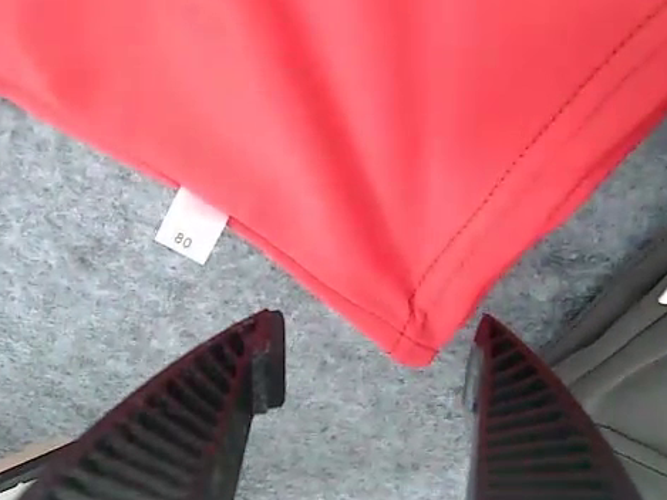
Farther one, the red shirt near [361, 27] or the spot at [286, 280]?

The spot at [286, 280].

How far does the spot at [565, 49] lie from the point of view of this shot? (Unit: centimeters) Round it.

Around 15 centimeters.

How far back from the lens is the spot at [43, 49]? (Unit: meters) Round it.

Around 0.17 meters.

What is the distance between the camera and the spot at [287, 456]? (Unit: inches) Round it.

Around 10 inches.

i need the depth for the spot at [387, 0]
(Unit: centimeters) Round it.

Around 15 centimeters.

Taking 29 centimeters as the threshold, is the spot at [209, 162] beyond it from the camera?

No.

